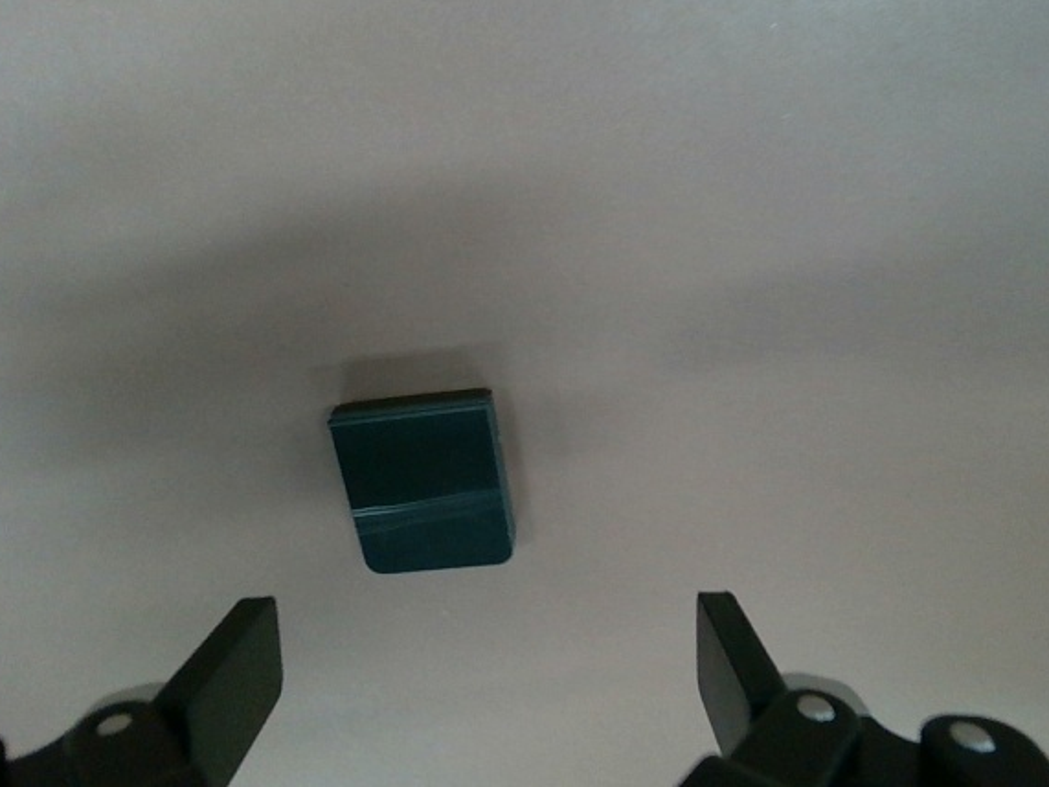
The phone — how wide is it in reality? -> 73 mm
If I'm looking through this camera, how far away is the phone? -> 315 mm
